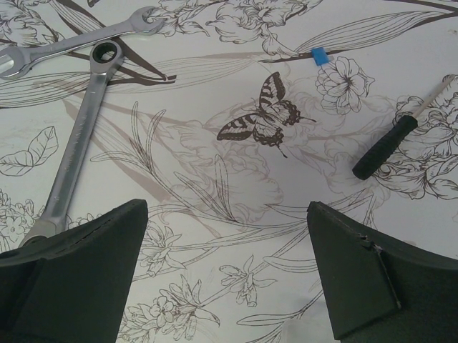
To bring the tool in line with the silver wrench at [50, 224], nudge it left.
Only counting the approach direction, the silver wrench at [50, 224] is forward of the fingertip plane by 36 millimeters.
